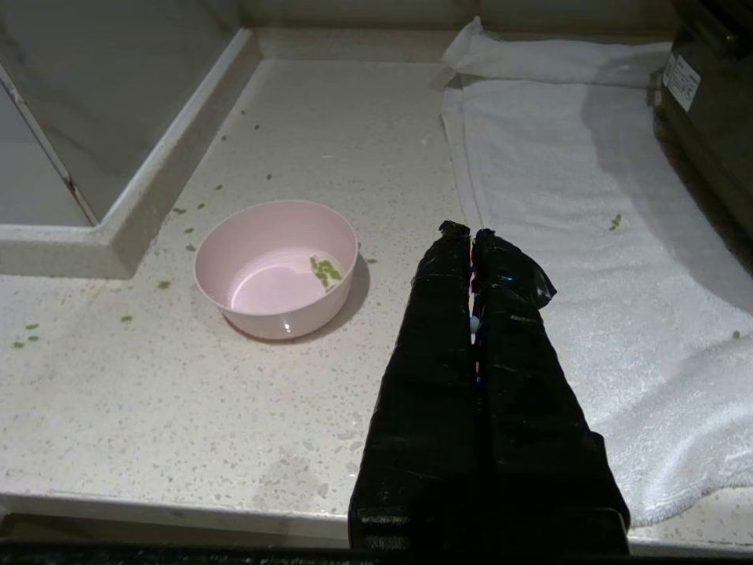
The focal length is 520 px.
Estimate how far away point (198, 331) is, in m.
0.384
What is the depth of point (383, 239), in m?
0.447
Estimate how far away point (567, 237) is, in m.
0.441
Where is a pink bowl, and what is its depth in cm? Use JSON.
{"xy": [275, 256], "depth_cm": 42.2}
